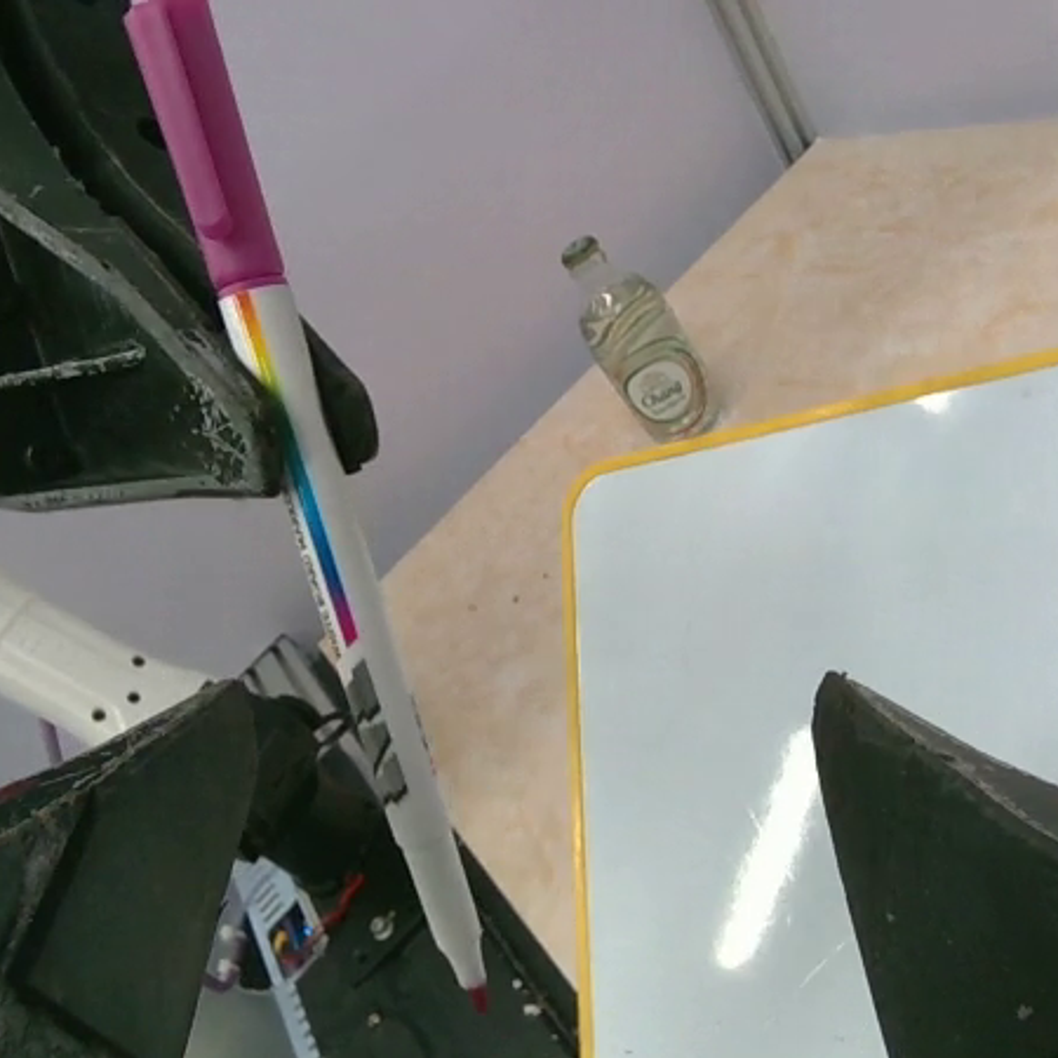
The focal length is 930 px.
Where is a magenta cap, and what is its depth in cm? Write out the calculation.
Location: (172, 34)
Edge pixels: (170, 152), (242, 131)
Span in pixels = √((242 − 170)² + (152 − 131)²) = 75 px
Physical span ≈ 1.1 cm
Depth = focal length × physical span ÷ span in pixels = 930 × 1.1 ÷ 75 = 13.6 cm
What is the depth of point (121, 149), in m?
0.165
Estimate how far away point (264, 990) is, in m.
0.573
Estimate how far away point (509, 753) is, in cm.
59.6
